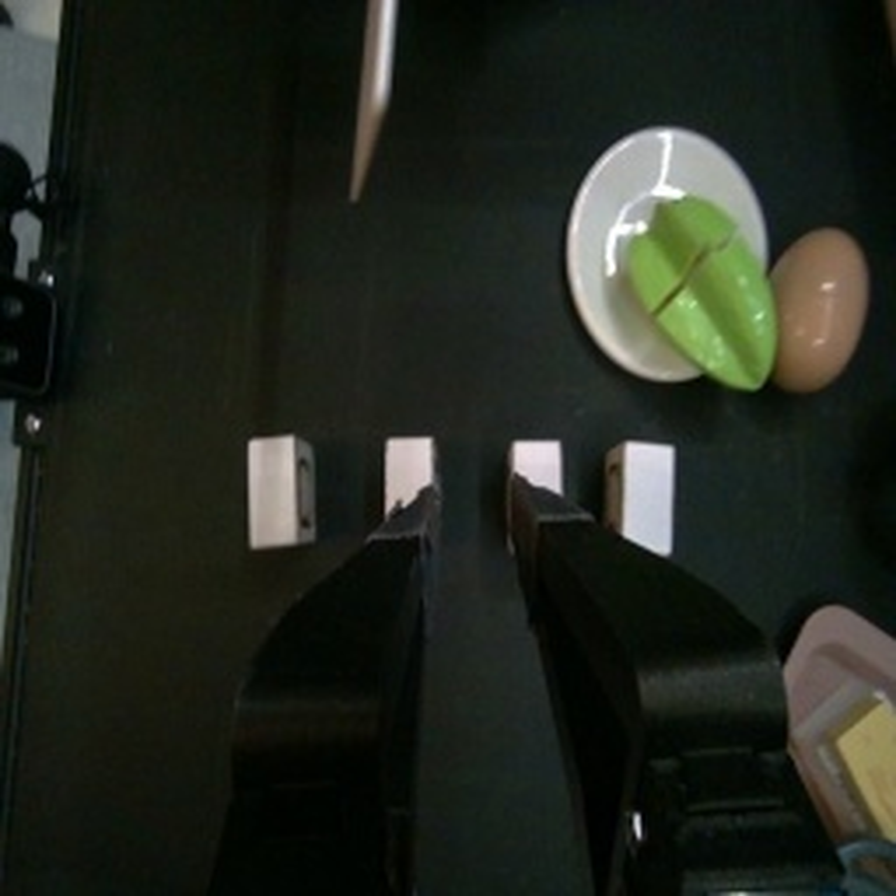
Input: Estimate the distance between the camera and the egg. I need it in centimetres. A rough figure will do.
Output: Approximately 23 cm.
Input: Does a 7.4 cm opening suffice to grasp the egg across its width?
Output: yes
